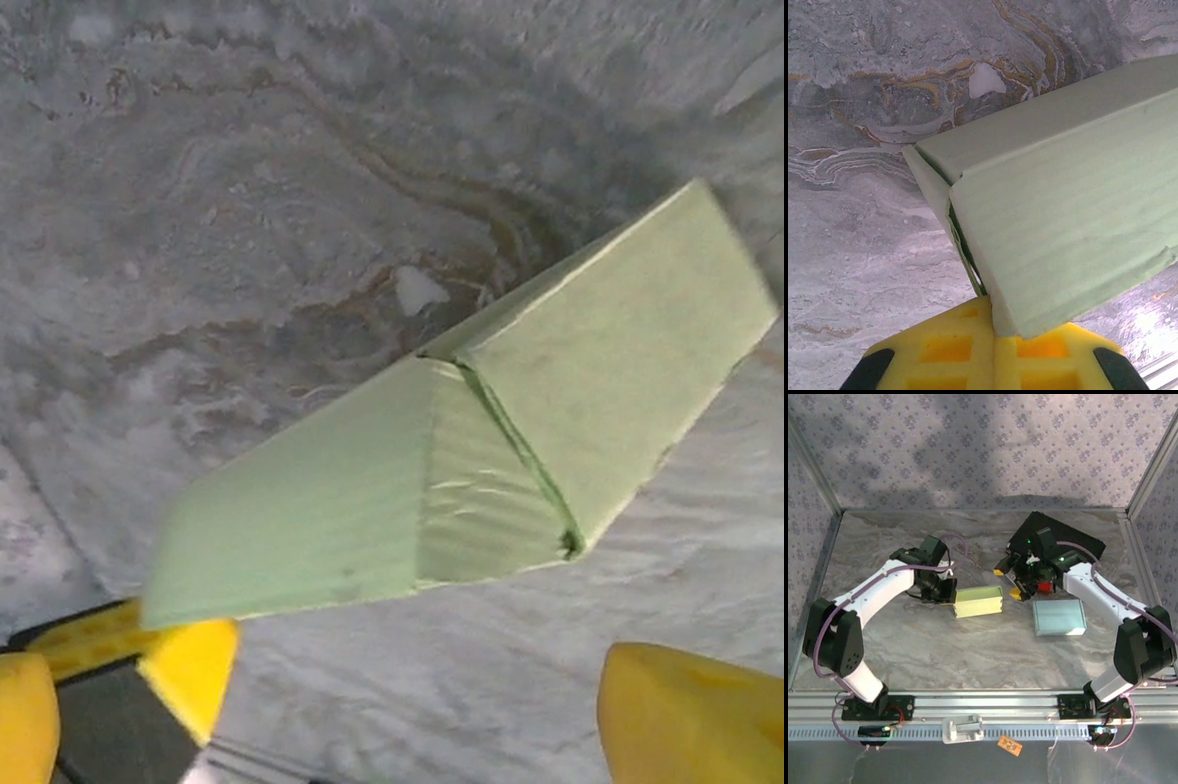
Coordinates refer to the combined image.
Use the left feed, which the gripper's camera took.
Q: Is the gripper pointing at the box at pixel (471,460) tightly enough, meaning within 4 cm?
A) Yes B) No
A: A
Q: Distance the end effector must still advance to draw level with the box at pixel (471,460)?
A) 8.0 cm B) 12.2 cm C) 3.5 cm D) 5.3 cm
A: C
